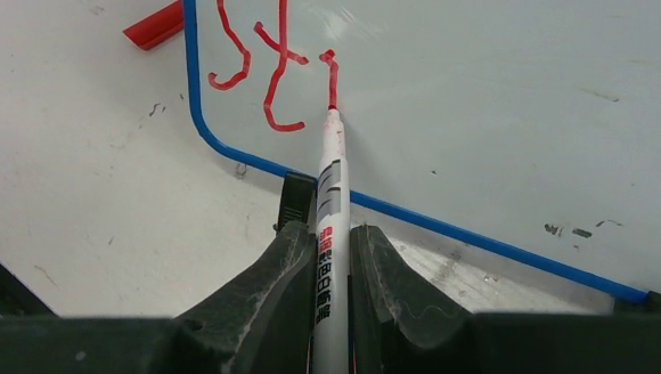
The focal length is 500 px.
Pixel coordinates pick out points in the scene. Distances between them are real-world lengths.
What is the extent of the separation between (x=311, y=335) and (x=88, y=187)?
197mm

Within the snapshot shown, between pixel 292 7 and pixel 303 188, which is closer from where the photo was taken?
pixel 292 7

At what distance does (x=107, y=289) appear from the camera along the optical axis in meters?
0.242

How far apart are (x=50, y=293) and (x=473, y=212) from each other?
20.5 cm

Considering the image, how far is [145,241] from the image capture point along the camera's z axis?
24.6 centimetres

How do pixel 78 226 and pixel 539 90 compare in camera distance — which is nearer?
pixel 539 90

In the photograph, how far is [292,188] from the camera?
20.5cm

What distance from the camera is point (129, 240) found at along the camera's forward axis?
9.75 inches

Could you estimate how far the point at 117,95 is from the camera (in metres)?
0.276

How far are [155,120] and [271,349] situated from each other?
23.0cm

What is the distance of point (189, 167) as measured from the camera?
255mm

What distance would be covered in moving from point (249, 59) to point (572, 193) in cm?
13.1

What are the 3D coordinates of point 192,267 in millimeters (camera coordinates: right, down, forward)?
(-66, 38, 238)

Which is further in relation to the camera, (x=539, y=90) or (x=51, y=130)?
(x=51, y=130)

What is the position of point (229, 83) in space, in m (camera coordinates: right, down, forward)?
(-0.042, -0.043, 0.207)

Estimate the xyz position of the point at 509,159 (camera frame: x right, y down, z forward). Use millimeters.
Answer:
(63, -10, 173)

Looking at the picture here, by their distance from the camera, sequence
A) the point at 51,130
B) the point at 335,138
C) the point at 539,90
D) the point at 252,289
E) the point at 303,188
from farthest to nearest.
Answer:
the point at 51,130, the point at 303,188, the point at 335,138, the point at 539,90, the point at 252,289

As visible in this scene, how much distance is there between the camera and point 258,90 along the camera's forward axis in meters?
0.203

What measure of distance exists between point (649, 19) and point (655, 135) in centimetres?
3.6

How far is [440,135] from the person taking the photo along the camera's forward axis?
179mm

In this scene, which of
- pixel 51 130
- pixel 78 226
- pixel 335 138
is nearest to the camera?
pixel 335 138

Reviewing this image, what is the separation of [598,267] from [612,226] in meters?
0.019

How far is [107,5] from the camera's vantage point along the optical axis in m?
0.298
